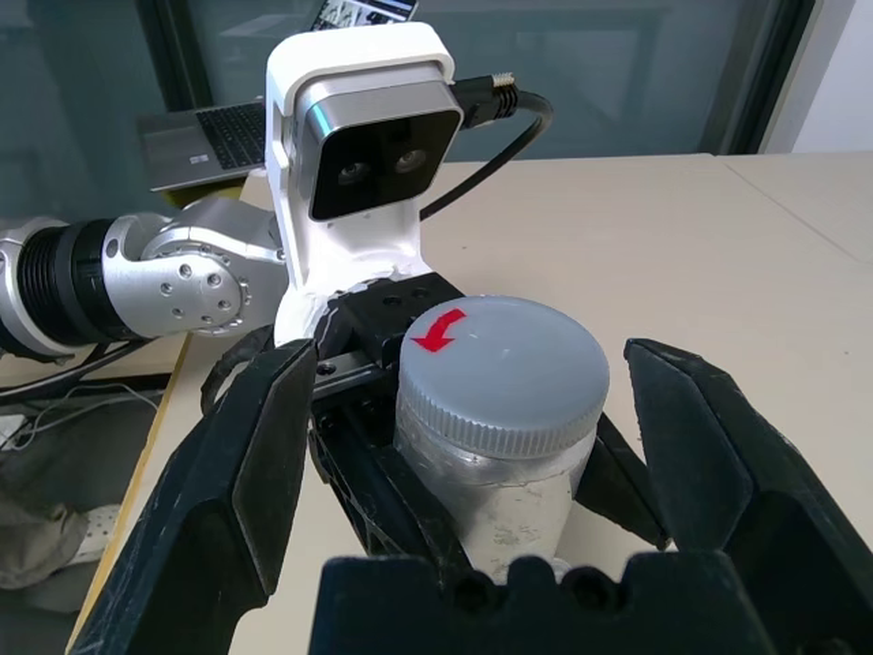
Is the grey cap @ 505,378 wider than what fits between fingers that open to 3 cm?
Yep

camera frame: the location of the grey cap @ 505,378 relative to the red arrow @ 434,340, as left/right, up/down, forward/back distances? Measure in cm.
Right 1.6 cm, down 0.8 cm and back 1.0 cm

